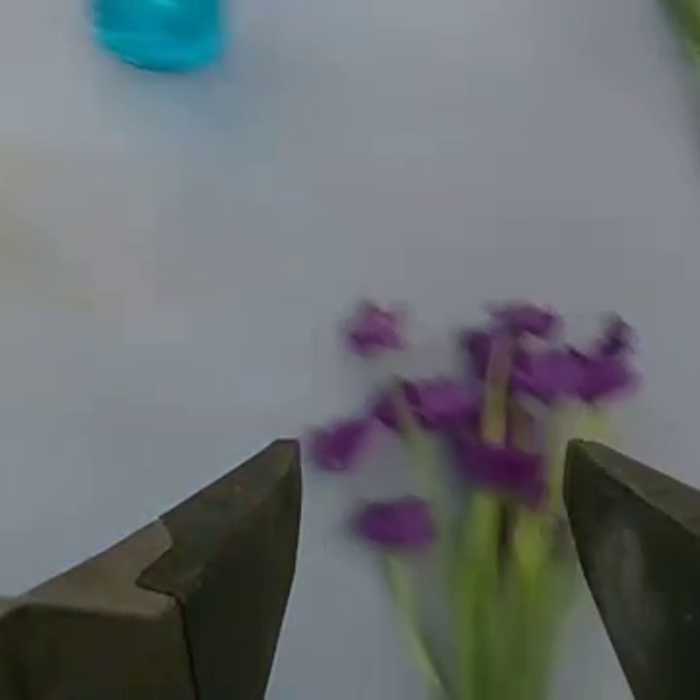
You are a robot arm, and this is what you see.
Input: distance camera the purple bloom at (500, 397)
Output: 10.3 in
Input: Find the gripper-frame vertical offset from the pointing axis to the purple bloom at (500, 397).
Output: Down: 2.0 in
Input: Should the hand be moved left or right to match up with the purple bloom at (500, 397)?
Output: Right
